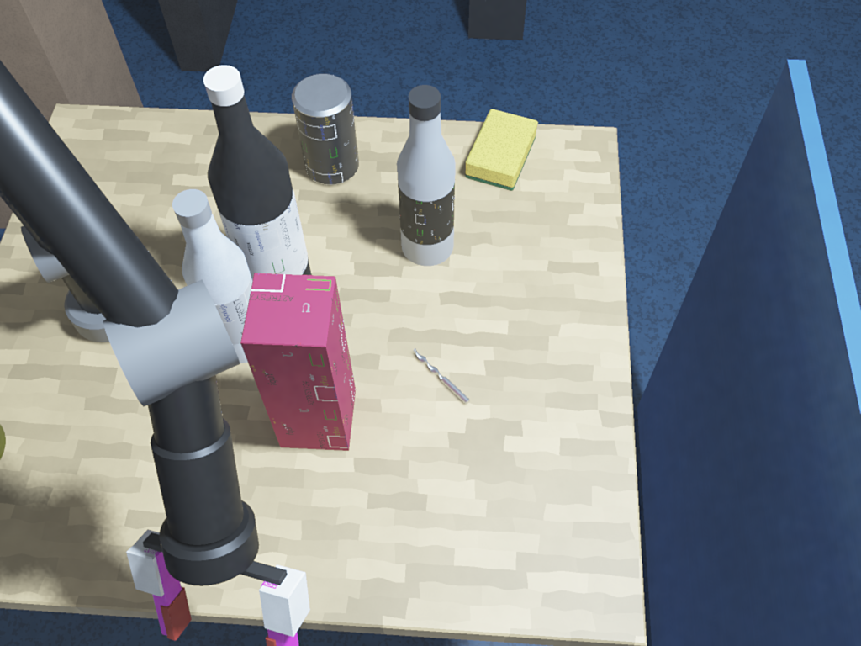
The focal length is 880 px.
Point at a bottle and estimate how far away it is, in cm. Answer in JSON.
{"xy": [252, 184], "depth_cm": 80.5}
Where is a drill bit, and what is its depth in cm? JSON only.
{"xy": [443, 378], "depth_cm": 91.6}
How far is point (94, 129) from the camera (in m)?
1.116
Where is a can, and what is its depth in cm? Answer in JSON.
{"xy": [326, 128], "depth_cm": 97.8}
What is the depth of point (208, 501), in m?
0.589
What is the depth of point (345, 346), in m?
0.819
